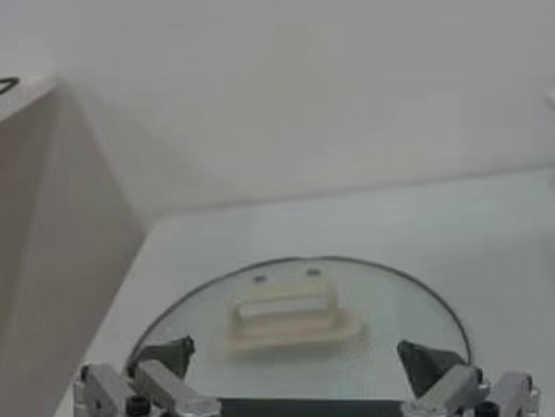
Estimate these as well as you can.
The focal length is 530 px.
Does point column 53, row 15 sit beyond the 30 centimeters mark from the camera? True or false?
true
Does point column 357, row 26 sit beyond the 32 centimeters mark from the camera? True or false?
true
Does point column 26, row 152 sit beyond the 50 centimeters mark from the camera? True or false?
true
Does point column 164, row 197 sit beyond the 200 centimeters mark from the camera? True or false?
false
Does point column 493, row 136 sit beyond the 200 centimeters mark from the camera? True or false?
false
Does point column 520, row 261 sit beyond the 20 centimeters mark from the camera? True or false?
true
